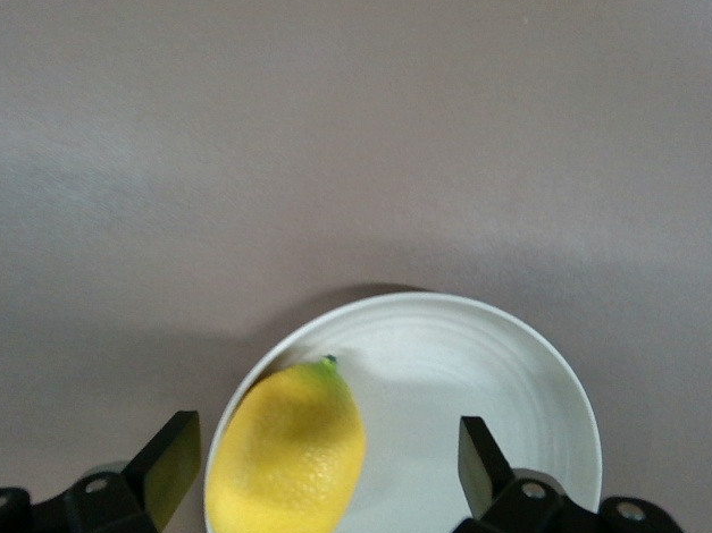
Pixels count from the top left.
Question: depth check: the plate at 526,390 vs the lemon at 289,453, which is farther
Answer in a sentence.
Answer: From the camera's viewpoint, the farther of the plate at 526,390 and the lemon at 289,453 is the plate.

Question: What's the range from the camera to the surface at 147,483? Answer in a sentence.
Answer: The distance between the camera and the surface at 147,483 comes out to 114 millimeters.

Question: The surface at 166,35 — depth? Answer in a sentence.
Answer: The z-distance from the camera to the surface at 166,35 is 211 millimeters.

